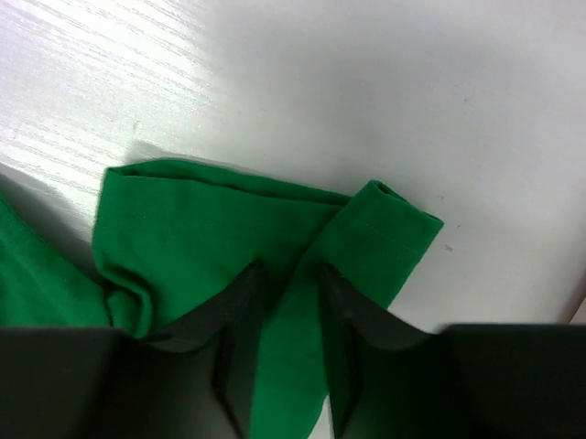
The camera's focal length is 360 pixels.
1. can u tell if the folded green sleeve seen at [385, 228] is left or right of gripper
right
